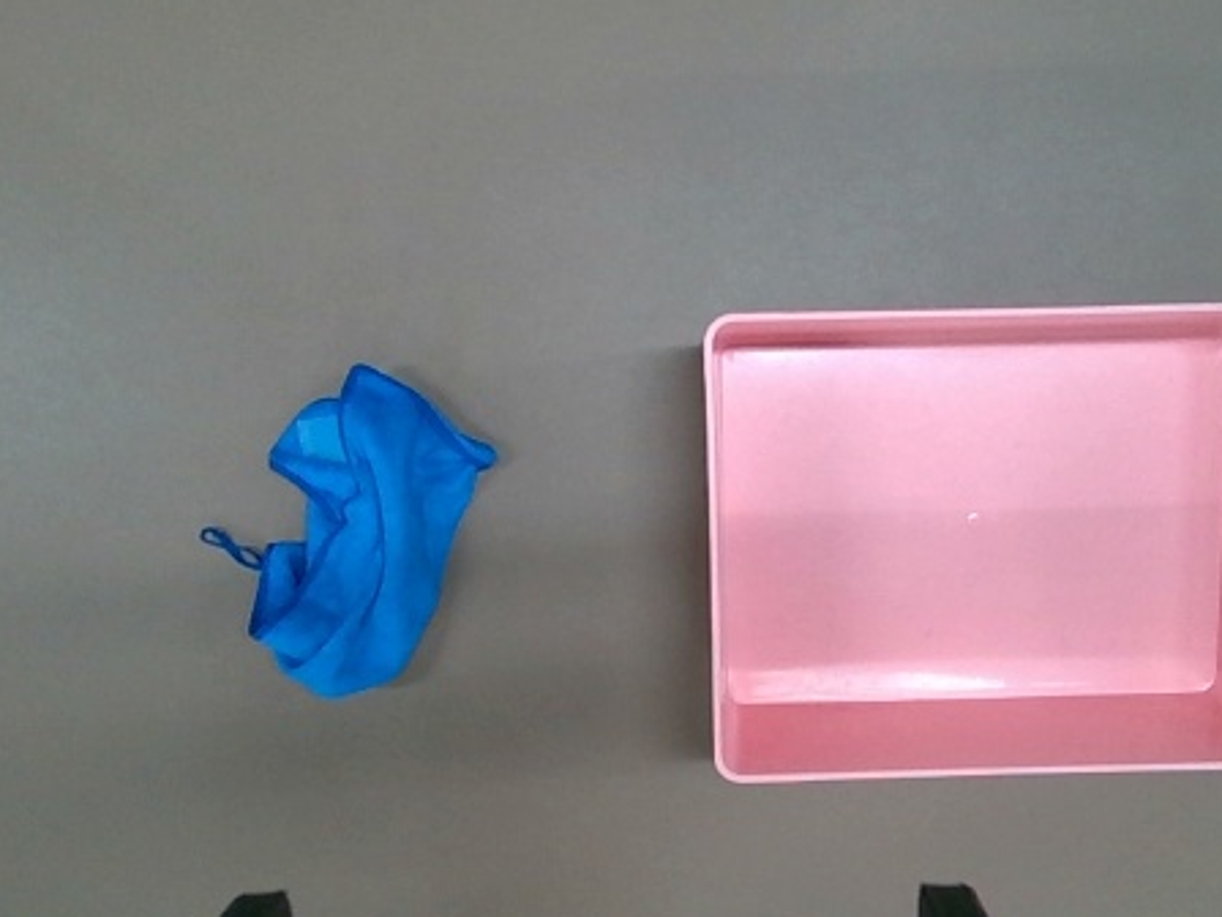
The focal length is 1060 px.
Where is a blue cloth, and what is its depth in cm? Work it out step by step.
Pixel: (347, 599)
Edges: (295, 675), (409, 389)
Size in the image = sqrt((409 - 295)**2 + (675 - 389)**2) = 308 px
True size ~ 18.0 cm
Depth = focal length * true size / size in the image = 1060 * 18.0 / 308 = 61.9 cm
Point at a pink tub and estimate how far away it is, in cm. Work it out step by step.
Pixel: (1018, 539)
Edges: (1028, 313), (1039, 771)
Size in the image = sqrt((1039 - 1028)**2 + (771 - 313)**2) = 458 px
True size ~ 25.6 cm
Depth = focal length * true size / size in the image = 1060 * 25.6 / 458 = 59.2 cm
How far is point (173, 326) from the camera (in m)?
0.623
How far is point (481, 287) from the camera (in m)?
0.617
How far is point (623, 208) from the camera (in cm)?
60.8
